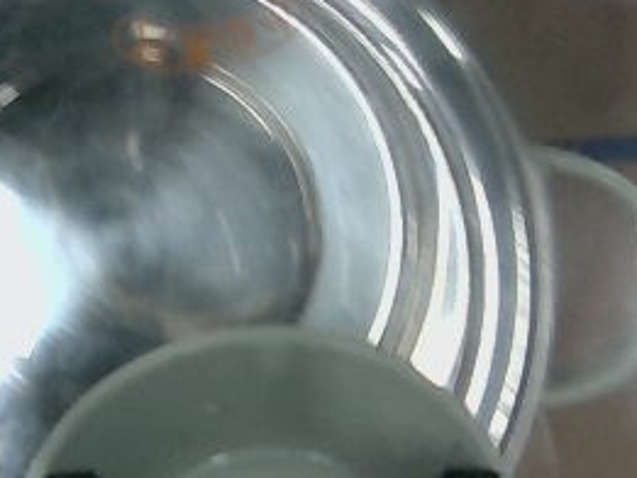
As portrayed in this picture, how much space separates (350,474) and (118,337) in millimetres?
138

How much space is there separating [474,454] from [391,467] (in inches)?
0.48

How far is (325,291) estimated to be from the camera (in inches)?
11.70

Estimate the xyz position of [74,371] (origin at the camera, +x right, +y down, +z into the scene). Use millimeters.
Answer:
(-60, 33, 279)

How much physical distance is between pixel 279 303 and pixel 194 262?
26mm

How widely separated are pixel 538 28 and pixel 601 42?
0.023 metres

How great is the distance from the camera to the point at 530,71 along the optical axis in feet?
1.391

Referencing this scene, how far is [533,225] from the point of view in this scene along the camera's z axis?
0.288 meters

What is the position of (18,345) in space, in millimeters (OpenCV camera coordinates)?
(-73, 26, 274)

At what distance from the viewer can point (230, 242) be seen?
0.940ft

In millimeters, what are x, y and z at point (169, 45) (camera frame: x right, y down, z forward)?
(-35, -45, 259)

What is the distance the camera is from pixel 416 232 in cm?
29.3

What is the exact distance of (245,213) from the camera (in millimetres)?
286

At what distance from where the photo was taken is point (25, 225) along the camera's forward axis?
0.882ft

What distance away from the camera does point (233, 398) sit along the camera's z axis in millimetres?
157

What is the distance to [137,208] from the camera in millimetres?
277

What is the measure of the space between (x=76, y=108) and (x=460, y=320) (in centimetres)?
11.1

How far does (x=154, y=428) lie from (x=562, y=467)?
13.07 inches
